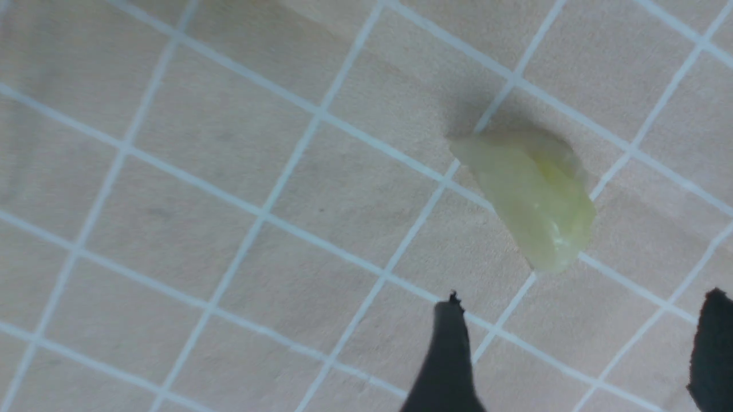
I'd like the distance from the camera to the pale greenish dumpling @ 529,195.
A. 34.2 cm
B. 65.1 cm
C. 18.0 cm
C.
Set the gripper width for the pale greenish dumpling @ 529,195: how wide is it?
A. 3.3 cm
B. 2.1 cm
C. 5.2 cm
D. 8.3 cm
A.
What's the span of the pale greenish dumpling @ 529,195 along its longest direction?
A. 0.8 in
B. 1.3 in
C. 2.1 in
C.
